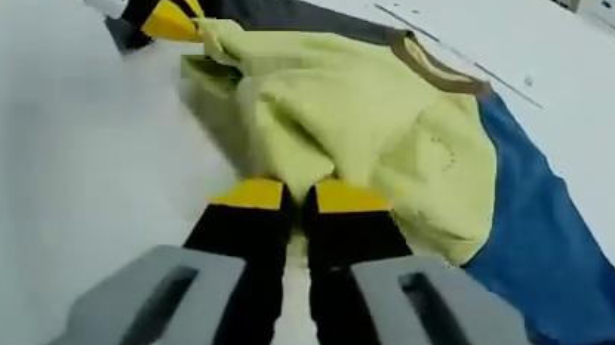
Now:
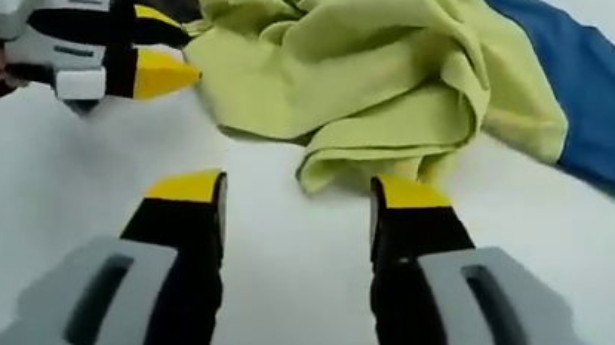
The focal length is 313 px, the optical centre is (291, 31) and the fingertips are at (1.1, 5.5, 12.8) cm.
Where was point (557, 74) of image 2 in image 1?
[506, 200]
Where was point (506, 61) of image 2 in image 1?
[466, 168]
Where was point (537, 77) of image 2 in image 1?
[485, 194]
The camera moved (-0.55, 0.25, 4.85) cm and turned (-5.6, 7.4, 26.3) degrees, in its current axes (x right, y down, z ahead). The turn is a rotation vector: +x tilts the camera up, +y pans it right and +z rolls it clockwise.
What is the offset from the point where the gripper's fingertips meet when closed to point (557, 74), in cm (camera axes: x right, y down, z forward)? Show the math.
In image 1: (506, 200)
Lens distortion: significant, but it mostly cancels in the depth
Corrected for the turn = (506, 200) rotated by (5.6, -7.4, -26.3) degrees = (486, 62)
Parallax in x = 486 - 557 = -71 px
Pixels from centre = 486 - 291 = 195 px
Depth = (focal length * move right - pixels from centre * move ahead) / parallax = (313 * (-0.55) - 195 * 4.85) / (-71) = (-172.15 - 945.75) / (-71) = -1117.9 / (-71) = 15.7 cm
Right of the camera: about 18.5 cm
Down from the camera: about 3.0 cm
From the fingertips = (right, down, depth) - fingertips = (18.5, 3.0, 15.7) - (1.1, 5.5, 12.8) = (17.4, -2.5, 2.9) cm
Between the fingers? no
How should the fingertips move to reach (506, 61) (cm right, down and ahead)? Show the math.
In image 1: (466, 168)
Lens distortion: too large to triangulate
Estimated depth: about 17.1 cm
Right of the camera: about 14.2 cm
Down from the camera: about 2.0 cm
From the fingertips = (right, down, depth) - fingertips = (14.2, 2.0, 17.1) - (1.1, 5.5, 12.8) = (13.1, -3.5, 4.3) cm
Between the fingers? no
